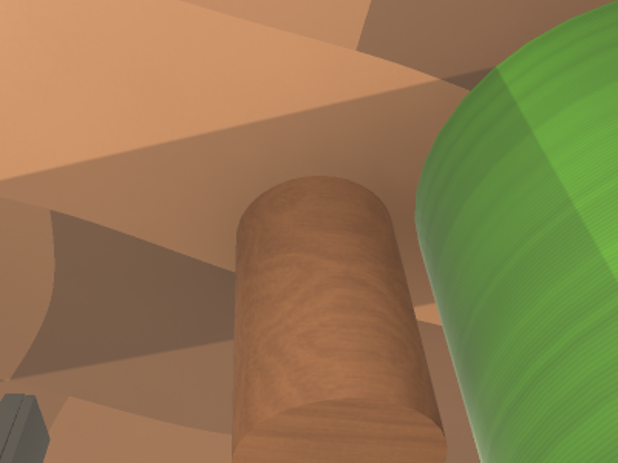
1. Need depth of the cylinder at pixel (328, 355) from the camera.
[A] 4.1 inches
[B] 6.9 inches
[A] 4.1 inches
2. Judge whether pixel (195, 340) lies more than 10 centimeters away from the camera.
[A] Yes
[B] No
[A] Yes
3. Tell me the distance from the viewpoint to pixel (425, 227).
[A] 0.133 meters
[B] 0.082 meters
[A] 0.133 meters
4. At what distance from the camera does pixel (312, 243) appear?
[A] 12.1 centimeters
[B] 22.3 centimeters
[A] 12.1 centimeters
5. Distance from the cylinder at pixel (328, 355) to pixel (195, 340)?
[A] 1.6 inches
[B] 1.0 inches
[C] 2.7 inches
[C] 2.7 inches
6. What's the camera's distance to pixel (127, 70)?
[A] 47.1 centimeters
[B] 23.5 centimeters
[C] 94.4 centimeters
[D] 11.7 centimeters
[D] 11.7 centimeters
